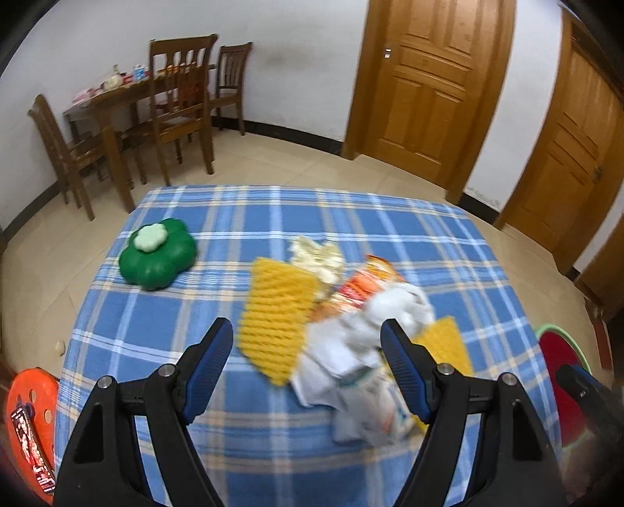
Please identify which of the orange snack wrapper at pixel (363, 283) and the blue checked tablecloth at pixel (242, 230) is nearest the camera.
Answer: the orange snack wrapper
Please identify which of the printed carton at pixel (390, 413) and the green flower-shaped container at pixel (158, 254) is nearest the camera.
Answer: the printed carton
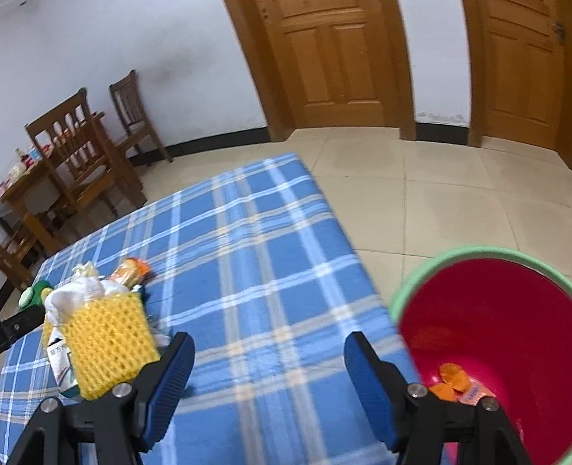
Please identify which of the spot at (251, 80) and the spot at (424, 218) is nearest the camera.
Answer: the spot at (424, 218)
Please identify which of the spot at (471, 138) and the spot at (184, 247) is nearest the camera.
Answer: the spot at (184, 247)
